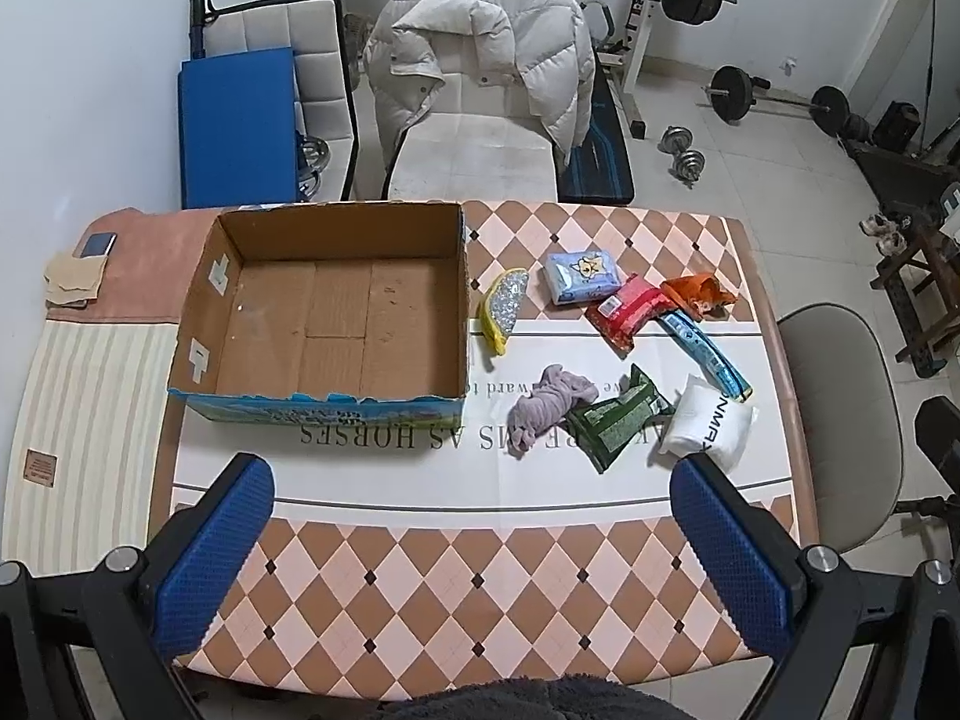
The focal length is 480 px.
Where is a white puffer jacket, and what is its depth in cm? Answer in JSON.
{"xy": [476, 58], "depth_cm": 114.0}
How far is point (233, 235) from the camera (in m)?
0.60
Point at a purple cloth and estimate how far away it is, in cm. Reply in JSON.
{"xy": [547, 407], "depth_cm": 53.7}
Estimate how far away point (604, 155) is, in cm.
164.8
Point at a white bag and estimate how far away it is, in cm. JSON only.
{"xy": [708, 426], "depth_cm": 51.1}
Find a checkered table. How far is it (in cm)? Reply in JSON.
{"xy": [469, 567], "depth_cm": 47.9}
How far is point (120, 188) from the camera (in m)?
0.78
